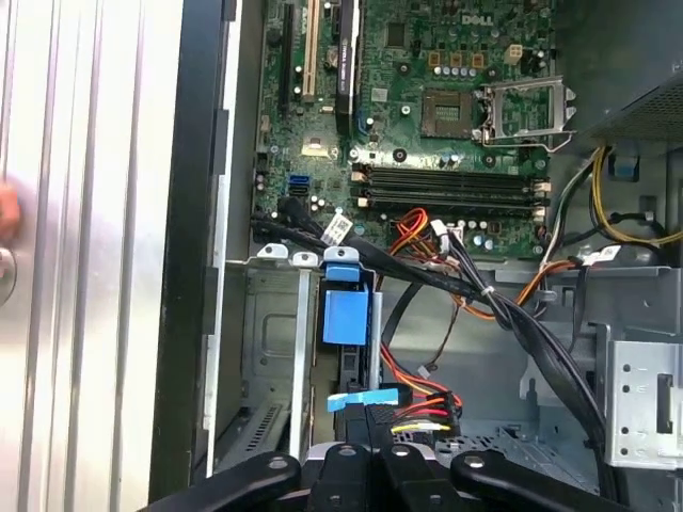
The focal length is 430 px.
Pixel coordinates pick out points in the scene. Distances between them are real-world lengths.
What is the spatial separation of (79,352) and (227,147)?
27.7cm

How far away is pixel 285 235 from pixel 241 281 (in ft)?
0.223

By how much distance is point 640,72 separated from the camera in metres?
0.257

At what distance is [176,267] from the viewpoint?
0.641 ft

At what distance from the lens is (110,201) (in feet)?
1.232

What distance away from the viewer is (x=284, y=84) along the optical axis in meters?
0.354

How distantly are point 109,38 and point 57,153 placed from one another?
114 mm

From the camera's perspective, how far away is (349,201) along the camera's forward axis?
35.4cm

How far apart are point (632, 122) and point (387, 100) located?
18.0cm

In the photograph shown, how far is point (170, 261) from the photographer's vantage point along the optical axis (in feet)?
0.642

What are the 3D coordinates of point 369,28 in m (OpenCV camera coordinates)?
(0.027, -0.201, 0.363)

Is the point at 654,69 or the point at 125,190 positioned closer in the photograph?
the point at 654,69

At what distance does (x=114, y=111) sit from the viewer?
1.240 ft

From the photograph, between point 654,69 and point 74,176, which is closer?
point 654,69

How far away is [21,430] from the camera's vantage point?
1.206 feet

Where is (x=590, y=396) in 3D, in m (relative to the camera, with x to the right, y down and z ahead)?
(0.145, 0.078, 0.241)

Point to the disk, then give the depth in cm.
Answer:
(346,317), 21.1 cm

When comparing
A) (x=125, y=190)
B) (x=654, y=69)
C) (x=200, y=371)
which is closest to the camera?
(x=200, y=371)
